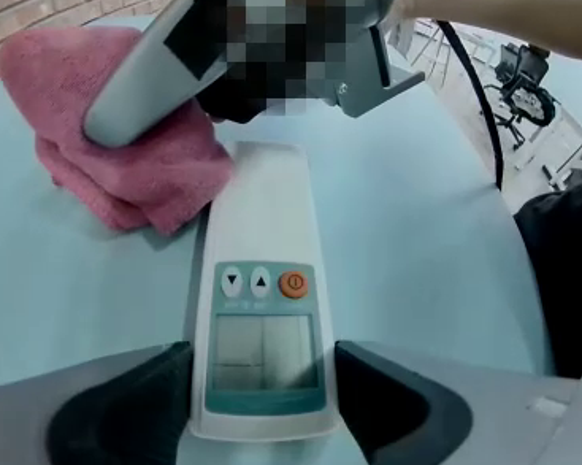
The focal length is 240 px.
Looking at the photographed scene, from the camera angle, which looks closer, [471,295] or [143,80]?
[143,80]

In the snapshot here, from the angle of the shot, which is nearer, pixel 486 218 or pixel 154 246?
pixel 154 246

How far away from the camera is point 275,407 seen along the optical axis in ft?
0.241

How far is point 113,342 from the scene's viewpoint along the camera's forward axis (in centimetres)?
8.9

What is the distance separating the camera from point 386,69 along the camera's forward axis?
0.111 meters

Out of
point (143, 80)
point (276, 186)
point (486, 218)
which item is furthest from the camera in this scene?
point (486, 218)

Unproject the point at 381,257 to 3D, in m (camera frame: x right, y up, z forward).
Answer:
(0.055, -0.015, 0.143)

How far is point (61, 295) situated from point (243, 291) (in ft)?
0.332

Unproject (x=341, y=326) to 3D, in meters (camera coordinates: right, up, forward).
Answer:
(0.026, -0.047, 0.117)

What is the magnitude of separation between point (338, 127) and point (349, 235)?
0.380 ft

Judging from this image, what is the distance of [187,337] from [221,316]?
2.9 centimetres

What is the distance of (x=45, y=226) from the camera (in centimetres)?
10.7

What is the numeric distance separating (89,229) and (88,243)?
1.0 cm

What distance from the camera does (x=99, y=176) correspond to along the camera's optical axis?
9.4cm

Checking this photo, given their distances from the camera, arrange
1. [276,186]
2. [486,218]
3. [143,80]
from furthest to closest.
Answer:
[486,218] > [276,186] > [143,80]

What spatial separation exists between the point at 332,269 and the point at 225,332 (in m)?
0.069

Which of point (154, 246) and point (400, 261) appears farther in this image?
point (400, 261)

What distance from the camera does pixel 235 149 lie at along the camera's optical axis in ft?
0.406

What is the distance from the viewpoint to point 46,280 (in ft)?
0.304

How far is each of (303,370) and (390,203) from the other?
13.1 centimetres

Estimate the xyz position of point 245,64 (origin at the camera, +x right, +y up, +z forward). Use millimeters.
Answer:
(-17, 67, 83)

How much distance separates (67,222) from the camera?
11.2 cm

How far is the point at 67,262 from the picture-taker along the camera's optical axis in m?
0.101
